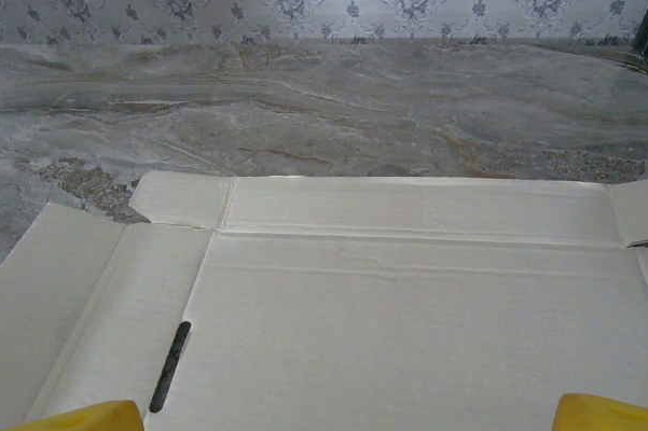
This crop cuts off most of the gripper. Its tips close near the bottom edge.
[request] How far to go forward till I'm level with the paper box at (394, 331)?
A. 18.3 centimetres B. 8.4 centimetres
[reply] B.
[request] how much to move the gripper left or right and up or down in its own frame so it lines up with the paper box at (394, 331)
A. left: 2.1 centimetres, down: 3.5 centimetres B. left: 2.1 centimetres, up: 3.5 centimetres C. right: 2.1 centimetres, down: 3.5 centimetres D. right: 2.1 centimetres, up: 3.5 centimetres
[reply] C.
